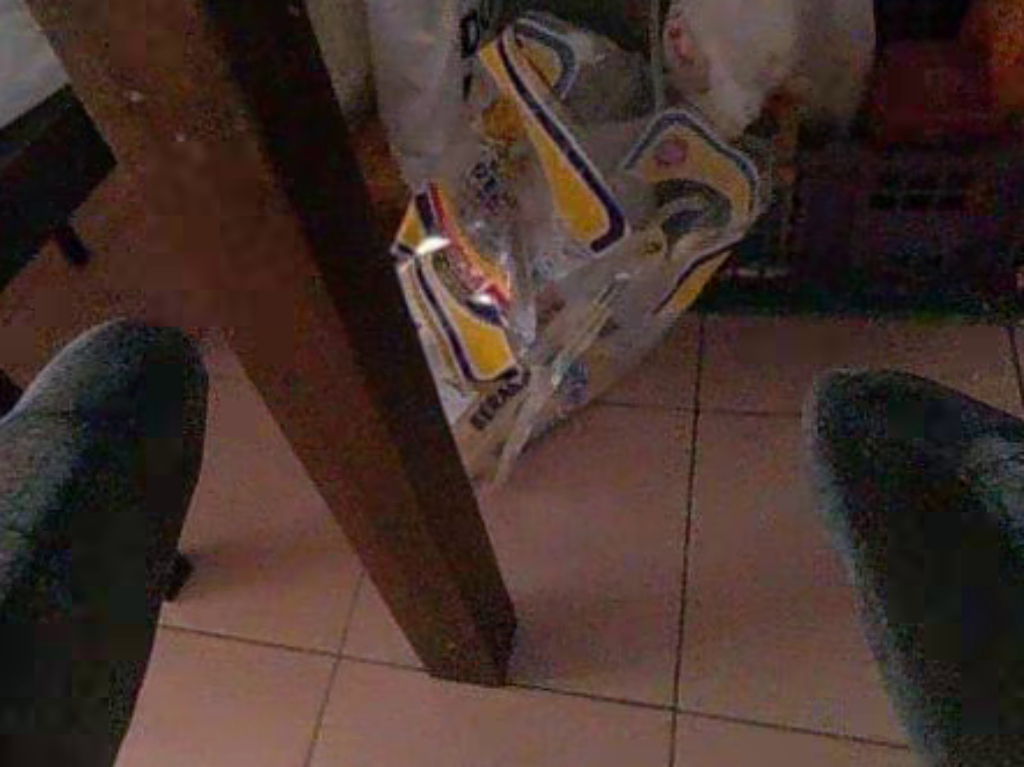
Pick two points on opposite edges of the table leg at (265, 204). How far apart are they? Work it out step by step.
Physical span: about 8.0 cm
Edge pixels: (173, 254), (353, 158)
Span in the image = sqrt((353 - 173)^2 + (254 - 158)^2) = 204 px
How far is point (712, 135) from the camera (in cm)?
76.9
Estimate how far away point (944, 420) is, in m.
0.08
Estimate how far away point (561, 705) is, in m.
0.73
